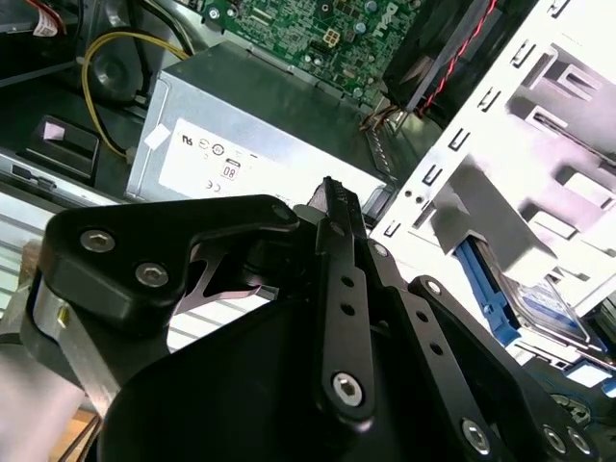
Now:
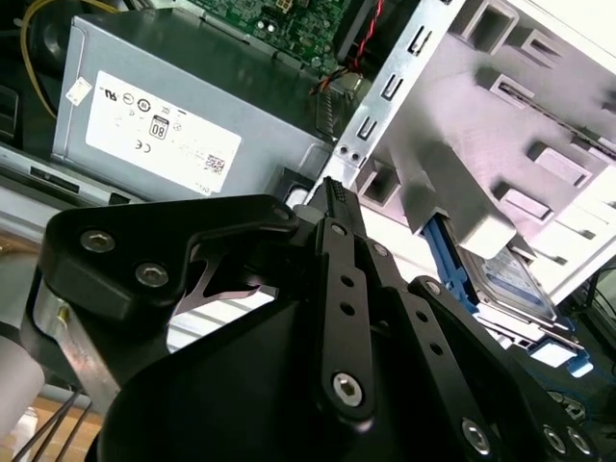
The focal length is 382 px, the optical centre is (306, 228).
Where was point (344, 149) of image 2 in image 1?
[408, 193]
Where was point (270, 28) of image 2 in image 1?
[317, 61]
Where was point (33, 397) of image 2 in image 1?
[74, 411]
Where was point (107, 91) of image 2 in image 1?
[184, 137]
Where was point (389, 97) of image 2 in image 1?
[455, 148]
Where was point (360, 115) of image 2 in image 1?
[427, 163]
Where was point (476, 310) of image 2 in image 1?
[518, 334]
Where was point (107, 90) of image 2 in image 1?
[184, 136]
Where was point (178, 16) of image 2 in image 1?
[227, 51]
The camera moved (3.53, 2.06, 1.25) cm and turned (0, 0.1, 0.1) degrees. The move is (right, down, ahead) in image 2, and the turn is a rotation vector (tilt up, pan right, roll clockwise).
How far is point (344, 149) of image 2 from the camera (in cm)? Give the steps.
Same point in image 1: (408, 193)
Lens distortion: small
Corrected for the turn = (408, 193) rotated by (0, -0.1, -0.1) degrees = (407, 193)
Parallax in x = 407 - 344 = 63 px
Pixels from centre = 407 - 306 = 101 px
Depth = (focal length * move right - pixels from centre * move ahead) / parallax = (382 * 3.53 - 101 * 1.25) / 63 = (1348.46 - 126.25) / 63 = 1222.21 / 63 = 19.4 cm
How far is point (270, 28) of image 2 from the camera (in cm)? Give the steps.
Same point in image 1: (317, 61)
Lens distortion: small
Corrected for the turn = (317, 61) rotated by (0, -0.1, -0.1) degrees = (316, 61)
Parallax in x = 316 - 270 = 46 px
Pixels from centre = 316 - 306 = 10 px
Depth = (focal length * move right - pixels from centre * move ahead) / parallax = (382 * 3.53 - 10 * 1.25) / 46 = (1348.46 - 12.5) / 46 = 1335.96 / 46 = 29.0 cm
